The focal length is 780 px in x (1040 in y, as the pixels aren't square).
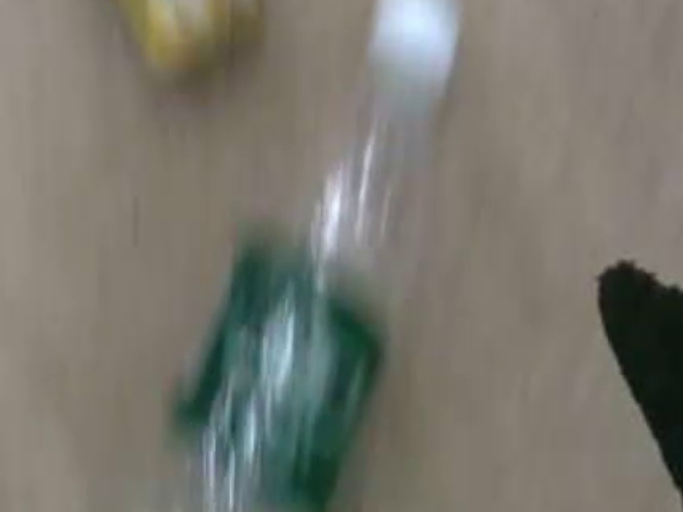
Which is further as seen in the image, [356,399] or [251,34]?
[251,34]

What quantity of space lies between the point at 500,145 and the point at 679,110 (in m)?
0.063

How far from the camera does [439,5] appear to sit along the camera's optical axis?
30.5 cm

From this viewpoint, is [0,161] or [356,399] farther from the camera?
[0,161]

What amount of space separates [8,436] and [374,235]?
6.57 inches

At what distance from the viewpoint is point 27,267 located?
32.8 cm

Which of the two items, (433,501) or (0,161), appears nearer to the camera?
(433,501)

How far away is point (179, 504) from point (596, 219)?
0.583ft

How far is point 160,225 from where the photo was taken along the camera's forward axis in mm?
324

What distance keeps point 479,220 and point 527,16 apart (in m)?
0.066

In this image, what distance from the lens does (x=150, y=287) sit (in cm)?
31.9

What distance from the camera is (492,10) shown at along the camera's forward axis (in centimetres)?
32.4

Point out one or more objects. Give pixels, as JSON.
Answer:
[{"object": "clear bottle", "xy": [291, 351]}]

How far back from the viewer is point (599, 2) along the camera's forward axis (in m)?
0.319

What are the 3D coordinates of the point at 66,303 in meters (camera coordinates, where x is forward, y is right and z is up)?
(0.322, -0.119, -0.016)

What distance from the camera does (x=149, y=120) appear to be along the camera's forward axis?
334 mm

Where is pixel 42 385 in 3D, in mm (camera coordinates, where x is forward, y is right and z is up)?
(317, -128, -42)

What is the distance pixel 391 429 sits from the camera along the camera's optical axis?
0.296 meters
